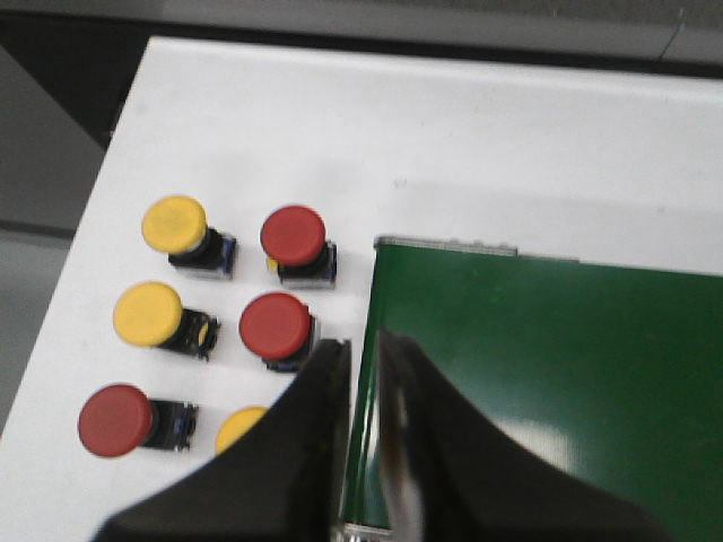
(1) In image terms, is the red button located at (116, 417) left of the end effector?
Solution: yes
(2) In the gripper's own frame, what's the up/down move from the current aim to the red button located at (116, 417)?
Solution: You need 11.2 cm down.
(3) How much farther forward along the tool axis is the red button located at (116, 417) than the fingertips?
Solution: Looks like 14.6 cm.
